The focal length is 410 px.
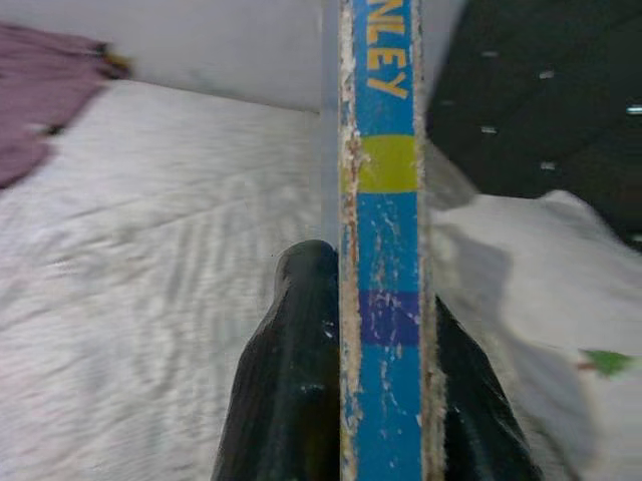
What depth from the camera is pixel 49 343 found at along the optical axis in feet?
1.63

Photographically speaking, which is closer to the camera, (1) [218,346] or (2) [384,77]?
(2) [384,77]

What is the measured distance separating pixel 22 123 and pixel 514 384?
3.544 feet

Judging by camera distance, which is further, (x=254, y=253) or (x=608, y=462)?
(x=254, y=253)

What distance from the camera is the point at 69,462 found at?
0.40 meters

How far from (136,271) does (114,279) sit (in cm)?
3.4

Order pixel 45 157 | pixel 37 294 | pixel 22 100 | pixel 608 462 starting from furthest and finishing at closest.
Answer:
pixel 22 100 → pixel 45 157 → pixel 37 294 → pixel 608 462

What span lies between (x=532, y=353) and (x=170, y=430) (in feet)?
1.55

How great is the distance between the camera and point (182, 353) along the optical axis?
1.716 feet

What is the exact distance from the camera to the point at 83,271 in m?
0.60

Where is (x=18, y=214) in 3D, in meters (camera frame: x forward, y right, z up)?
(0.677, -0.508, 0.039)

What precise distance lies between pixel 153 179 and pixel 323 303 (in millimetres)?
879

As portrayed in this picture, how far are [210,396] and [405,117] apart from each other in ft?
1.61

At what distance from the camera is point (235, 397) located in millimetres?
69

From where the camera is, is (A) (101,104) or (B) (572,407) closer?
(B) (572,407)

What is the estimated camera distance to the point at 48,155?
0.85 metres

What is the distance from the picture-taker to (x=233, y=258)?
707 mm

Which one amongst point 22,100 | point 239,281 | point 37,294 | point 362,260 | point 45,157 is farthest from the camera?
point 22,100

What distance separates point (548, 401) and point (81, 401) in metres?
0.56

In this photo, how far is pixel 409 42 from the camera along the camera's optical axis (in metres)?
0.06

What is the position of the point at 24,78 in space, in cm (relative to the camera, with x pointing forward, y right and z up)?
(108.3, -79.3, 42.3)

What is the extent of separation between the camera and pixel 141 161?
0.91m

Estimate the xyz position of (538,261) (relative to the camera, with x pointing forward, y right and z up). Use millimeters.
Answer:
(640, 337, -36)
